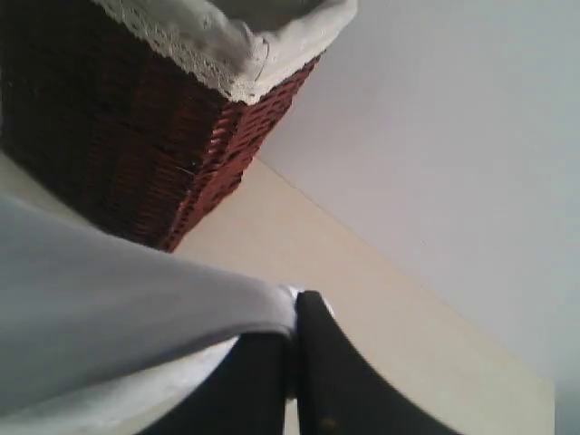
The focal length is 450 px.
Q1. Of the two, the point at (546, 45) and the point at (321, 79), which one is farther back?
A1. The point at (321, 79)

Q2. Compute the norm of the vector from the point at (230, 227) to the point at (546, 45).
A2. 19.2 inches

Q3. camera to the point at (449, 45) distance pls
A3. 22.3 inches

